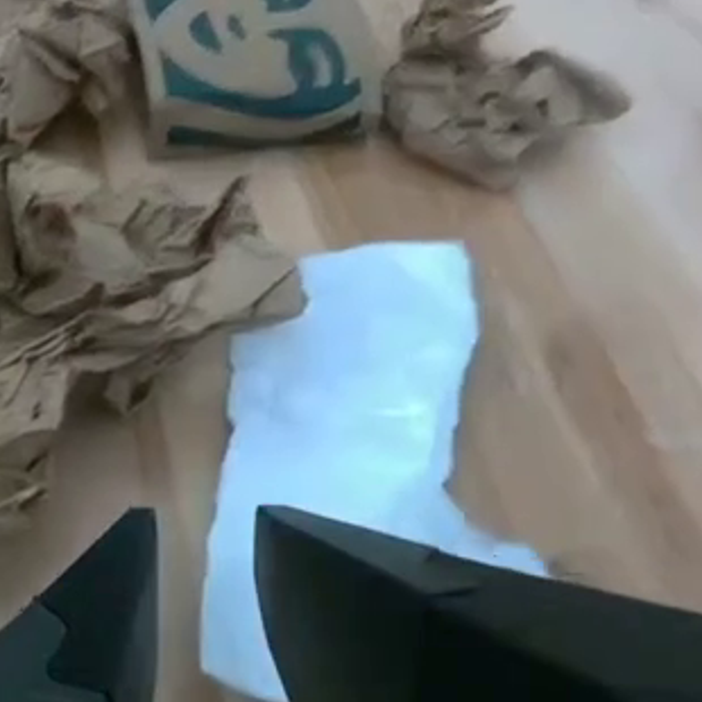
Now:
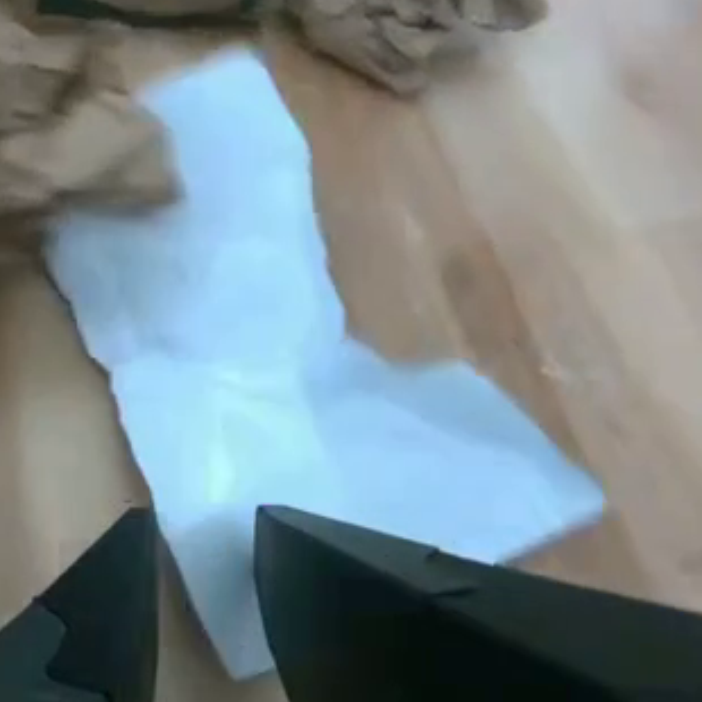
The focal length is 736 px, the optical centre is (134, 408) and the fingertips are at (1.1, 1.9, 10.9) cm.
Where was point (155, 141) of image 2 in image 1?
[288, 276]
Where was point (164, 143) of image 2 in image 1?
[295, 275]
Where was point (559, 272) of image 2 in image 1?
[654, 342]
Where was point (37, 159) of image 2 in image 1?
[196, 297]
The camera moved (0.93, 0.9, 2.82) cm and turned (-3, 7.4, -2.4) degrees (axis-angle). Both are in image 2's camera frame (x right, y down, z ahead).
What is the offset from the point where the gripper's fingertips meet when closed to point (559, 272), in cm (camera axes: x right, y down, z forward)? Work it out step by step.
Match in image 1: (654, 342)
Lens distortion: small
Corrected for the turn = (654, 342) rotated by (3, -7.4, 2.4) degrees = (528, 328)
Shift in y = 328 - 272 = 56 px
Pixels from centre = 328 - 408 = -80 px
Depth = (focal length * move down - pixels from centre * move ahead) / shift = (736 * 0.9 - (-80) * 2.82) / 56 = (662.4 - (-225.6)) / 56 = 888 / 56 = 15.9 cm
Right of the camera = (x - centre x) * depth / focal length = (559 - 134) * 15.9 / 736 = 9.2 cm
Down from the camera = (y - centre y) * depth / focal length = (272 - 408) * 15.9 / 736 = -2.9 cm
From the fingertips = (right, down, depth) - fingertips = (9.2, -2.9, 15.9) - (1.1, 1.9, 10.9) = (8.1, -4.8, 5.0) cm
Between the fingers? no
